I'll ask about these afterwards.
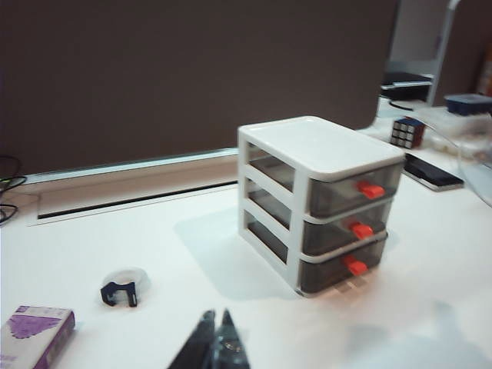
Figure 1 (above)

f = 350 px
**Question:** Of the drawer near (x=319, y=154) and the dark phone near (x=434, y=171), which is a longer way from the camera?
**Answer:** The dark phone, by depth.

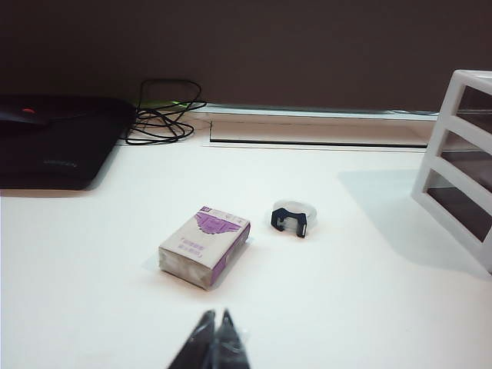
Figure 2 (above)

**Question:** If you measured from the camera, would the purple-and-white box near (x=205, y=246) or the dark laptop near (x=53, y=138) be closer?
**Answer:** It's the purple-and-white box.

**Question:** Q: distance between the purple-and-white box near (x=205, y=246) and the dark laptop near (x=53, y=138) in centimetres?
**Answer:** Roughly 30.4 centimetres in a straight line.

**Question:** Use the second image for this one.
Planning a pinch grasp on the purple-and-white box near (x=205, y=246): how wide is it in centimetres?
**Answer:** Maybe 5.8 centimetres.

